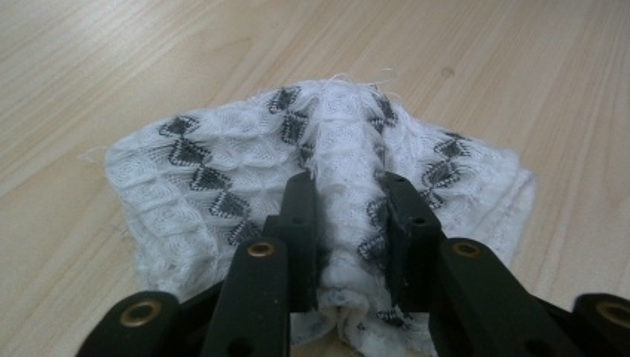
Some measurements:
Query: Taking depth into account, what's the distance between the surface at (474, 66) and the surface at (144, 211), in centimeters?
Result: 15 cm
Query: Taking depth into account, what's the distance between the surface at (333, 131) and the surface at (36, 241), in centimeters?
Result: 11 cm
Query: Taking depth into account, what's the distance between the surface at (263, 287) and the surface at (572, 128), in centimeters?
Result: 15 cm
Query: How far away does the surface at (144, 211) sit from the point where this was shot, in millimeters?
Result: 93 mm
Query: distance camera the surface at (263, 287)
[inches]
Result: 2 in
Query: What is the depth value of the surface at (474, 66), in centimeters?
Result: 15 cm
